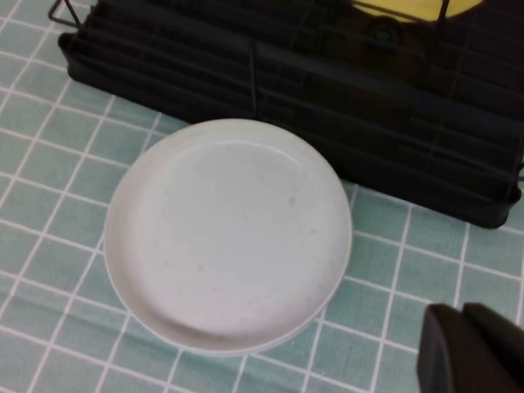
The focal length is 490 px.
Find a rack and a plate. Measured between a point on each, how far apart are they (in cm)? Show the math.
Rack: pixel (426, 104), depth ≈ 32.6 cm
Plate: pixel (230, 228), depth ≈ 40.3 cm
Difference across the image ≈ 15.8 cm
Depth difference = 40.3 − 32.6 = 7.7 cm
Straight-line distance = √(difference across the image² + depth difference²) = √(15.8² + 7.7²) = 17.6 cm
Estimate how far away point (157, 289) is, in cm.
38.2
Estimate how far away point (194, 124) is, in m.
0.458
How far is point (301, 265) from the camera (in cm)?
38.6
